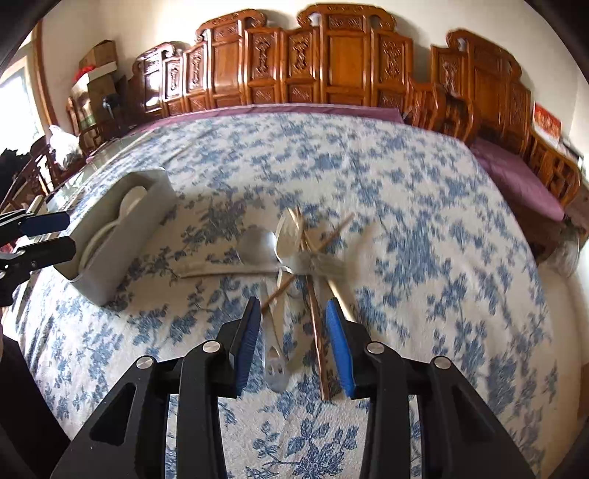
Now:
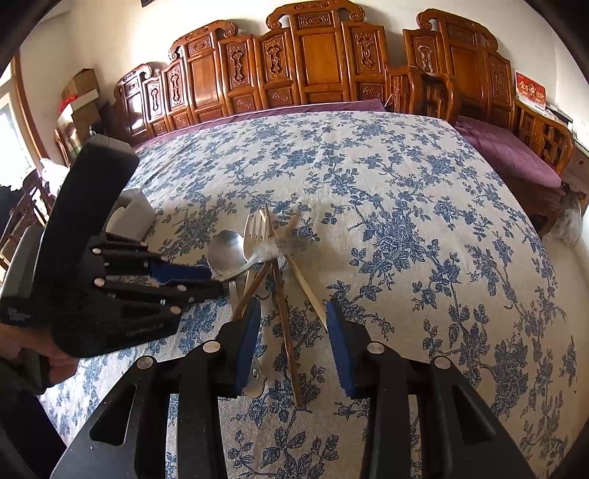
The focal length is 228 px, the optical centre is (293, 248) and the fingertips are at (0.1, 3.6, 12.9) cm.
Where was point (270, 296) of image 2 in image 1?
[301, 296]
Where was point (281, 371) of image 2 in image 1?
[310, 366]
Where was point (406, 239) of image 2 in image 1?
[423, 255]
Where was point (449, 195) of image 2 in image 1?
[463, 219]
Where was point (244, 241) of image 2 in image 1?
[277, 240]
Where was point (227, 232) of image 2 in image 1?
[258, 228]
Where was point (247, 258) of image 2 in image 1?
[279, 257]
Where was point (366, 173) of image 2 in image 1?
[390, 187]
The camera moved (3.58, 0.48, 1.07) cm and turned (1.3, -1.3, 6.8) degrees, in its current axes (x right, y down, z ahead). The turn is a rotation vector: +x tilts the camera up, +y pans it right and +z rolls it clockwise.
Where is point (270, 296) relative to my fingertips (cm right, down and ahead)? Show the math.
Same point in image 1: (301, 296)
Lens distortion: small
Corrected for the turn = (301, 296) rotated by (-1.3, 1.3, -6.8) degrees = (312, 300)
Parallax in x = 312 - 270 = 42 px
Pixels from centre = 312 - 293 = 19 px
Depth = (focal length * move right - pixels from centre * move ahead) / parallax = (228 * 3.58 - 19 * 1.07) / 42 = (816.24 - 20.33) / 42 = 795.91 / 42 = 19.0 cm
Right of the camera = (x - centre x) * depth / focal length = (270 - 293) * 19.0 / 228 = -1.9 cm
Down from the camera = (y - centre y) * depth / focal length = (296 - 248) * 19.0 / 228 = 4.0 cm
From the fingertips = (right, down, depth) - fingertips = (-1.9, 4.0, 19.0) - (0.1, 3.6, 12.9) = (-2.0, 0.4, 6.1) cm
Between the fingers? no
